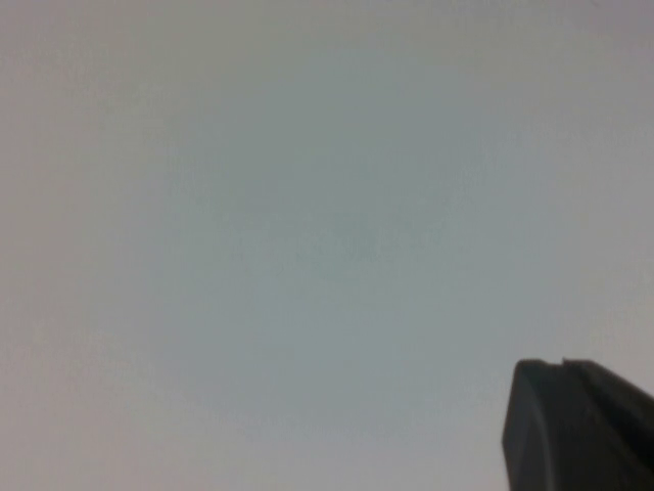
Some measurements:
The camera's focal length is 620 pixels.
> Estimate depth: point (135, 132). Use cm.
About 35.9 centimetres.
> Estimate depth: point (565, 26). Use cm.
About 34.5 centimetres.
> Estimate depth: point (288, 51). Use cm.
About 35.0 centimetres.
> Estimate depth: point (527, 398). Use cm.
About 10.5 centimetres.
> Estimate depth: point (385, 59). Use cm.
About 35.0 centimetres.
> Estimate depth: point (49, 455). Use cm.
About 39.2 centimetres.
